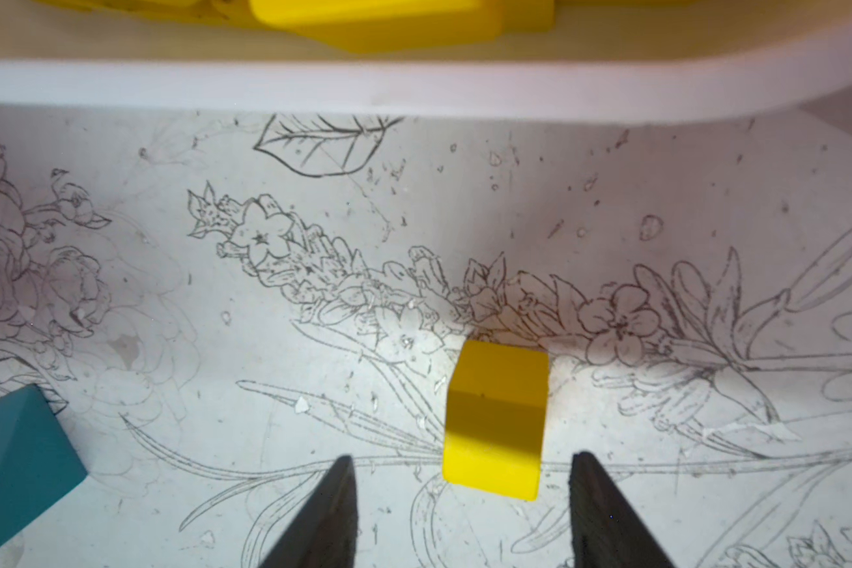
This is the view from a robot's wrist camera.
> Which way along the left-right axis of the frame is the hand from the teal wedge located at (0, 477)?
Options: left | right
right
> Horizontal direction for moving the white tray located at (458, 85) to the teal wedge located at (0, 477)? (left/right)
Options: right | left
left
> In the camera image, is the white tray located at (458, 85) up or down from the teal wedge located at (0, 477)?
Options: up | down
up
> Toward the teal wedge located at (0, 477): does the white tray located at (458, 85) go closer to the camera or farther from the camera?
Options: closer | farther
farther
